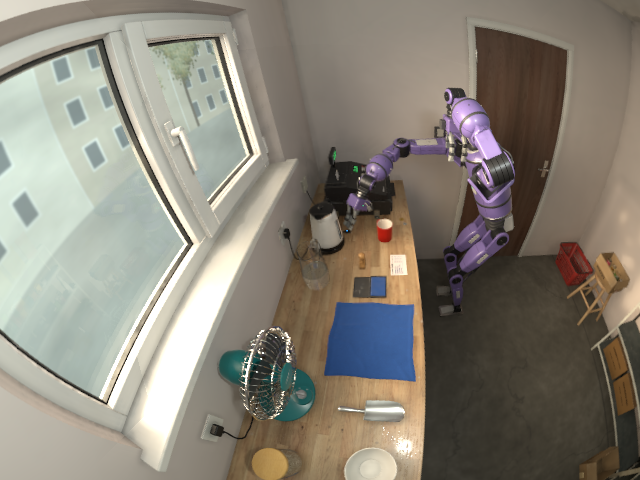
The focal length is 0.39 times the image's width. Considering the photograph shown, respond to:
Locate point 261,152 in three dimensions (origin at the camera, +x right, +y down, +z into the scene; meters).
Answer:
(-0.267, -0.400, 1.069)

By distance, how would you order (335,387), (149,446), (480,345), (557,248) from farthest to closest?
(557,248)
(480,345)
(335,387)
(149,446)

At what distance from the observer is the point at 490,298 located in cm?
177.2

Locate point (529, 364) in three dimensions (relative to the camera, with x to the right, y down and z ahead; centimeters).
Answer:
(159.5, 94.8, 124.8)

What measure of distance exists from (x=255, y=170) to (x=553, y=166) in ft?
7.198

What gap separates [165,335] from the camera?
0.532 meters

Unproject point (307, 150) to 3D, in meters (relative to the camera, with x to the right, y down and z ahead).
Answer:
(-0.082, -0.589, 1.565)

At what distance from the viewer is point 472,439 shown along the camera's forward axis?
102.4 centimetres

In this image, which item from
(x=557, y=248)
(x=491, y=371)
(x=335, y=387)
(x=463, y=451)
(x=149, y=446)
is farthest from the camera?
(x=557, y=248)

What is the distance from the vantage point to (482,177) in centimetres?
84.0

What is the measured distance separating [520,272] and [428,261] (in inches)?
38.96

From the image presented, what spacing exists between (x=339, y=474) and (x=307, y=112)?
74.06 inches

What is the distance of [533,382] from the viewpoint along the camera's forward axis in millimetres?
1136

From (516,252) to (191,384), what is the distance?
2.763 metres

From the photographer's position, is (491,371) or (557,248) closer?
(491,371)

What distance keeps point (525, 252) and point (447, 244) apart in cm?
95.6

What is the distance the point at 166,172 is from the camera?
564 mm

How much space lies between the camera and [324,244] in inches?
48.28

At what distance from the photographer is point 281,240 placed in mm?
1124

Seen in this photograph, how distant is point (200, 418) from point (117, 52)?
0.961 m

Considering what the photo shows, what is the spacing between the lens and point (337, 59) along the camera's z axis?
125.1 centimetres

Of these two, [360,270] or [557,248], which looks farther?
[557,248]

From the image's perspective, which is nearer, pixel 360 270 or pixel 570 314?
pixel 360 270
